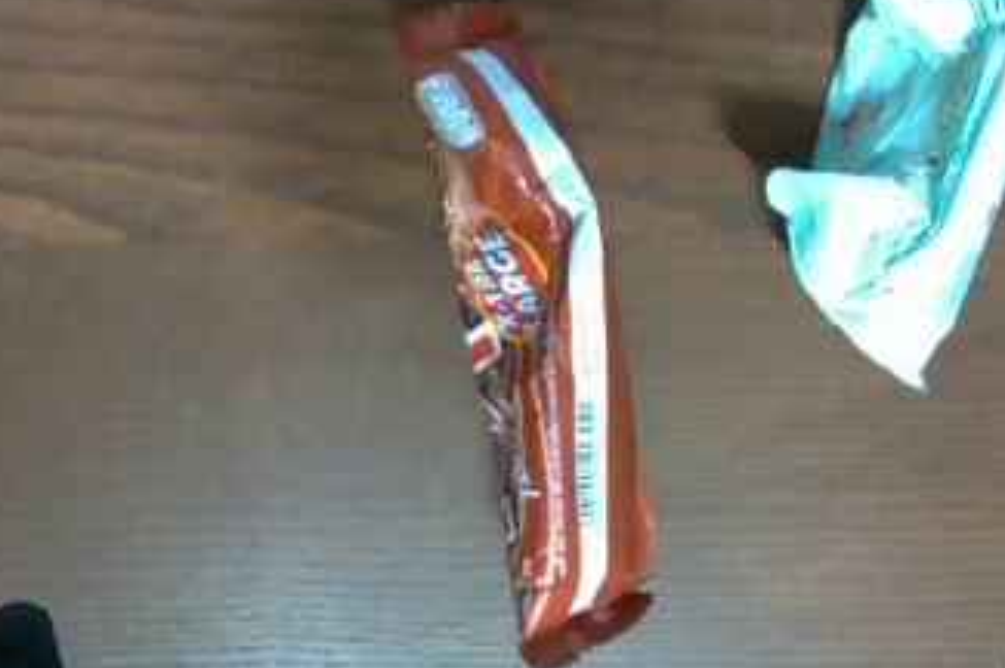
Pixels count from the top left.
If you measured the slim orange-red snack wrapper at (527, 239) with a tape, what would you get along its longest side?
A. 8 centimetres
B. 17 centimetres
Answer:
B
Tell me the distance from the viewpoint to the slim orange-red snack wrapper at (527, 239).
A. 26 centimetres
B. 12 centimetres
Answer:
A
